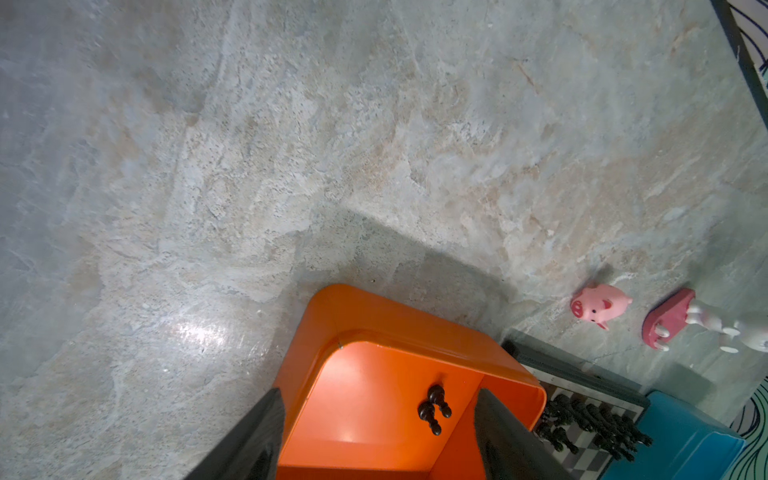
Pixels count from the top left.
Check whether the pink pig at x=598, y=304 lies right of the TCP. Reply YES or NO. YES.
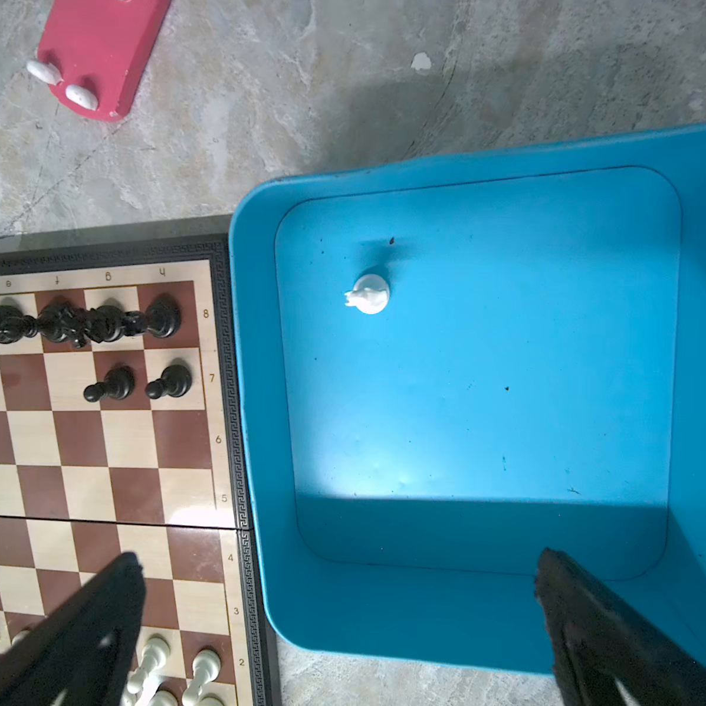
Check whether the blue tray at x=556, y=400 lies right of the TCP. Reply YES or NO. YES.
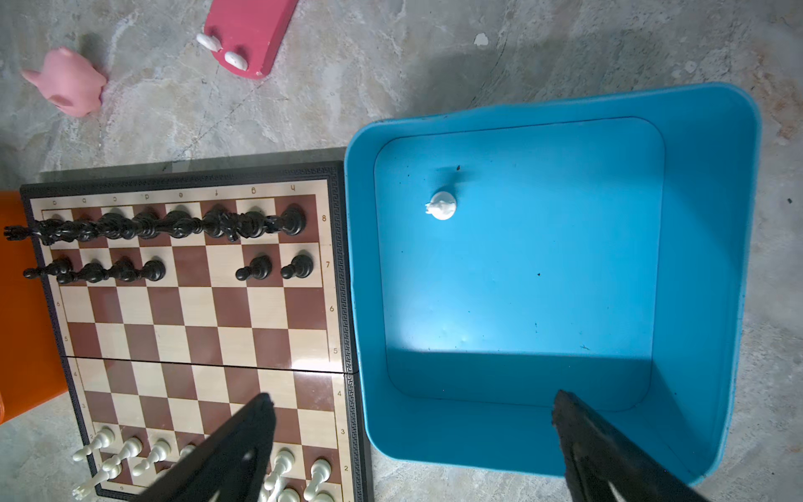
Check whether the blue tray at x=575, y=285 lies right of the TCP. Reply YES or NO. YES.
